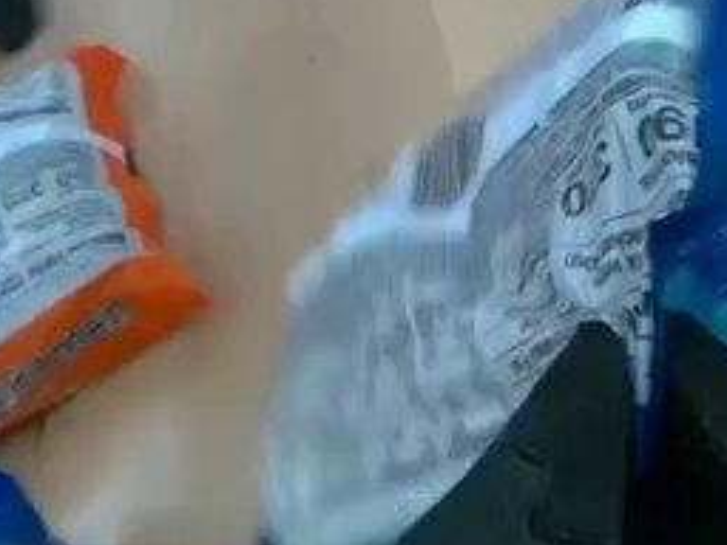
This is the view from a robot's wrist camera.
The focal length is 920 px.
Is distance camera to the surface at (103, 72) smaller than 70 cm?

Yes.

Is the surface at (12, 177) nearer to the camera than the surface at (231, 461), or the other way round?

The surface at (231, 461).

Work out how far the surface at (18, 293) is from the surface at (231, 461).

7.3 cm.

